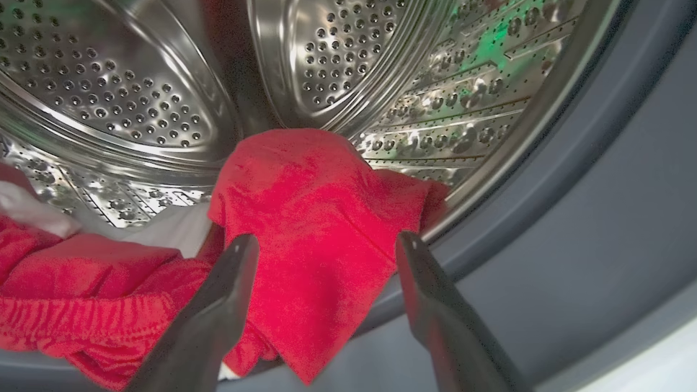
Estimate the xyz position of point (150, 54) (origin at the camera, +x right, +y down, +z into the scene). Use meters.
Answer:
(-0.194, -0.139, 0.332)

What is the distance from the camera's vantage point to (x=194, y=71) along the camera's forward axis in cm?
35.0

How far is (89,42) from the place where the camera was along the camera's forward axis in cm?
30.3

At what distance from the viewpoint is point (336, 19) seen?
36.1cm

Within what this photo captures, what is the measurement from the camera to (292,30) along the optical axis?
361 mm

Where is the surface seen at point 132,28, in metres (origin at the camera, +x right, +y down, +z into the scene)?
(-0.203, -0.158, 0.318)

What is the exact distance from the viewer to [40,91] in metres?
0.30

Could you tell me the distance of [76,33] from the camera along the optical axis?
0.968ft

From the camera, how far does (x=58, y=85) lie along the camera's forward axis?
1.007 ft

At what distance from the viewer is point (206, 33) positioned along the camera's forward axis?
0.34 meters

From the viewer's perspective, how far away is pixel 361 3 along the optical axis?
1.145 feet
